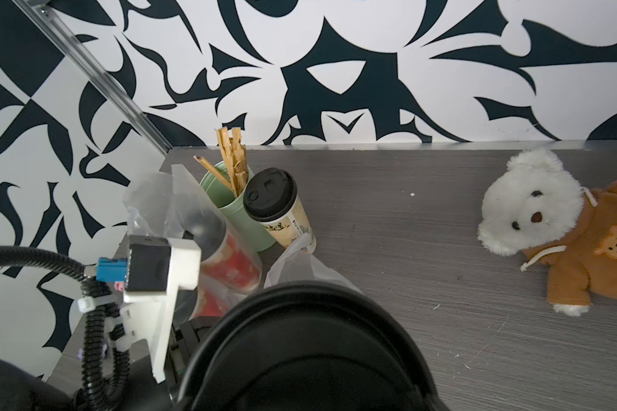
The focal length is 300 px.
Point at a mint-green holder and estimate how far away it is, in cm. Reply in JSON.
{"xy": [255, 235], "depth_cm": 58.0}
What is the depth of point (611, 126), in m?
0.508
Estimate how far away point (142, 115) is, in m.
0.839
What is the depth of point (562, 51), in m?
0.440
